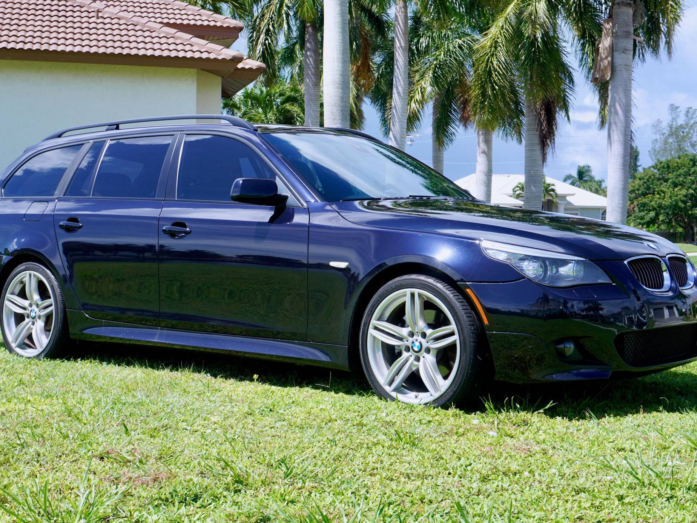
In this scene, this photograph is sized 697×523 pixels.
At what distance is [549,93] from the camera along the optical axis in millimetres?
22380

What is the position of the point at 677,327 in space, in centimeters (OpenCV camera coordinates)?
(174, 35, 435)

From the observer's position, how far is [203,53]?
16.6 meters

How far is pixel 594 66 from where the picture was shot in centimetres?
1902

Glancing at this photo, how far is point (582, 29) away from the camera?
2142cm

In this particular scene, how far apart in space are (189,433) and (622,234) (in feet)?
8.46

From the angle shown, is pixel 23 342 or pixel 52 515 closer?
pixel 52 515

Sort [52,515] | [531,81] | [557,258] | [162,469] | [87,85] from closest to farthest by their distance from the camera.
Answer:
[52,515], [162,469], [557,258], [87,85], [531,81]

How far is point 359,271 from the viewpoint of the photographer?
4.46 meters

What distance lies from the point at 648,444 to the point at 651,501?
708 mm

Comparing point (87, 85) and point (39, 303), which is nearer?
point (39, 303)

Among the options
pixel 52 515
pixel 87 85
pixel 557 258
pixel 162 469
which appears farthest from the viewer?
pixel 87 85

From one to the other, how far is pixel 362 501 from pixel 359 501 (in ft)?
0.28

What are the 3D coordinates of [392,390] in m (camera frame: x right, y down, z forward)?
(0.23, 0.69, 4.37)

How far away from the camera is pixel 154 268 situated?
17.2 feet

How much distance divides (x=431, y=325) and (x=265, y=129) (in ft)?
6.10

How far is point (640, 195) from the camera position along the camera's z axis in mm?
78798

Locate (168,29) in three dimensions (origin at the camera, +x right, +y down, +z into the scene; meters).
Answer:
(-3.86, -4.97, 17.48)

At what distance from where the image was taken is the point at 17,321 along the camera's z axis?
610 centimetres

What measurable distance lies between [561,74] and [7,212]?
68.0ft

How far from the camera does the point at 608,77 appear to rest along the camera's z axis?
1831cm

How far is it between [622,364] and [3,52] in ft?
50.3
